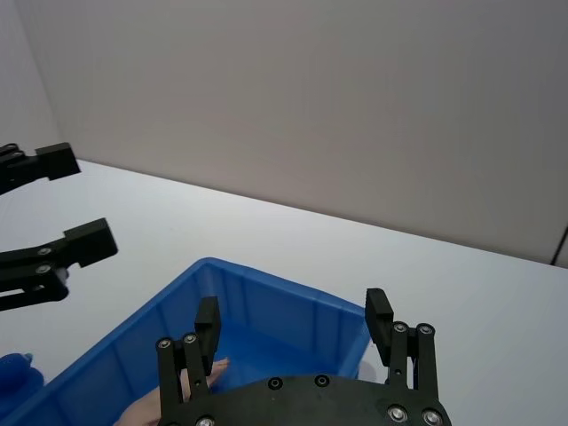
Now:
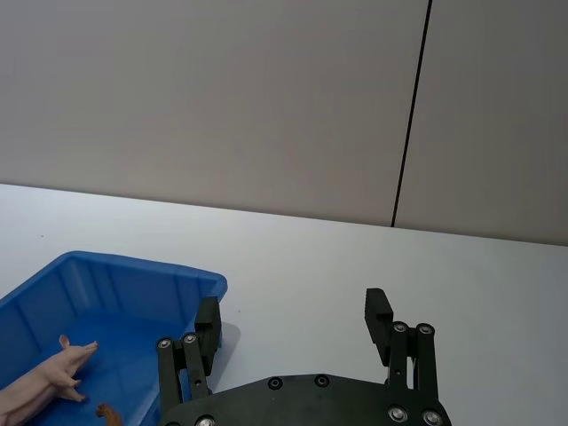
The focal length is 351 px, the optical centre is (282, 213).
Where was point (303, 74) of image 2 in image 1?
[467, 77]
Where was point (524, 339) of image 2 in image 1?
out of view
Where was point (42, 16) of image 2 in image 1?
[192, 16]
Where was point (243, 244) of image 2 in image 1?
[371, 265]
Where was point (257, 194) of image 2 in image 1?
[386, 209]
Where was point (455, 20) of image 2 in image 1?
out of view
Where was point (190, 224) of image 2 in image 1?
[311, 234]
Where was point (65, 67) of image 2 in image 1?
[205, 66]
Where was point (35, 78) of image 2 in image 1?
[178, 76]
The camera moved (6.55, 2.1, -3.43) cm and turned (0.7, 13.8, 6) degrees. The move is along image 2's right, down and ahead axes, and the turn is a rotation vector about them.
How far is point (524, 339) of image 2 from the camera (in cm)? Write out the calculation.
Match in image 1: out of view, so can't triangulate
Depth by eye ≈ 34.7 cm
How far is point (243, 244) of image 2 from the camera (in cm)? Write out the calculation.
Match in image 1: (371, 265)
Lens distortion: small
Without the rotation = (371, 265) rotated by (-0.7, -13.8, -6) degrees = (290, 263)
Shift in x = 290 - 243 = 47 px
Pixels from centre = 290 - 282 = 8 px
Depth = (focal length * move right - pixels from centre * move ahead) / shift = (351 * 6.55 - 8 * (-3.43)) / 47 = (2299.05 - (-27.44)) / 47 = 2326.49 / 47 = 49.5 cm
